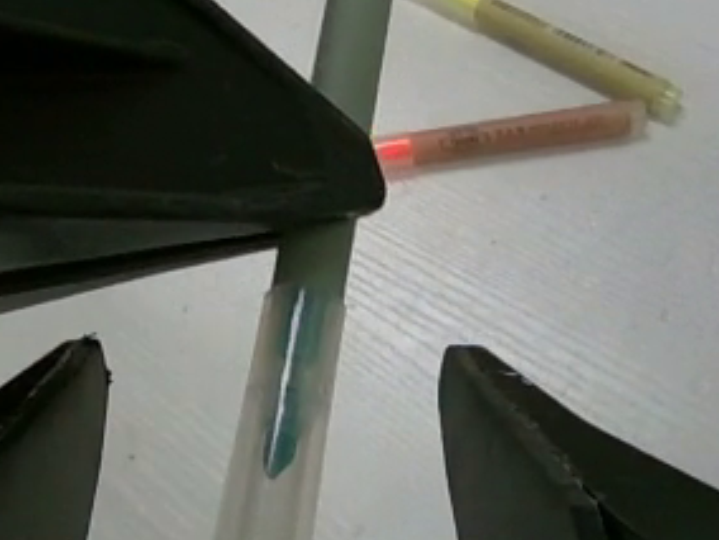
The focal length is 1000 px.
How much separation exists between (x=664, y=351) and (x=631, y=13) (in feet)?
0.429

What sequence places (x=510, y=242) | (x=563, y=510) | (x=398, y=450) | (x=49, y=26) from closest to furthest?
(x=563, y=510) < (x=49, y=26) < (x=398, y=450) < (x=510, y=242)

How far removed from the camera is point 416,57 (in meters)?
0.380

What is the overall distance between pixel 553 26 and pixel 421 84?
2.03 inches

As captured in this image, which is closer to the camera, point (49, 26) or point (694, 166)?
point (49, 26)

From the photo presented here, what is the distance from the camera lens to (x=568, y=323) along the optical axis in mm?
328

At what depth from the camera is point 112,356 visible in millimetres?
347

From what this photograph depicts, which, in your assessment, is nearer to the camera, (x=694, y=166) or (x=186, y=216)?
(x=186, y=216)

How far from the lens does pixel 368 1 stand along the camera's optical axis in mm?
176

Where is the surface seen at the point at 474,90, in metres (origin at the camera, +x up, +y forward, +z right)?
(0.066, 0.370, 0.042)

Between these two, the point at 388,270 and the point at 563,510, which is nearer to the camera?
the point at 563,510

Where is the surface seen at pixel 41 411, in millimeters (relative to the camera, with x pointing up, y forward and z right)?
(-16, 113, -37)

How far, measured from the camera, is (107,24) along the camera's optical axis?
0.123 meters

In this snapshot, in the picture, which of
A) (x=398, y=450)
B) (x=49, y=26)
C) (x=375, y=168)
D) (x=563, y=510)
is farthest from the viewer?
(x=398, y=450)

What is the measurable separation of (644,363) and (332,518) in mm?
108

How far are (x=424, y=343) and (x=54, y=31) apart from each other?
0.235 meters

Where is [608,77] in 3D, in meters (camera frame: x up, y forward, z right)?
(0.068, 0.356, 0.087)

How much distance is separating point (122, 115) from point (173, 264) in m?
0.027

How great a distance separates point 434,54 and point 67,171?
28.2cm

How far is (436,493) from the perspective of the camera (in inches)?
12.27

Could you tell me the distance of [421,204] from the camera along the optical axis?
13.92 inches

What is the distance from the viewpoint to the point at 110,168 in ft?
0.386

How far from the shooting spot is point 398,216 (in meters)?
0.353
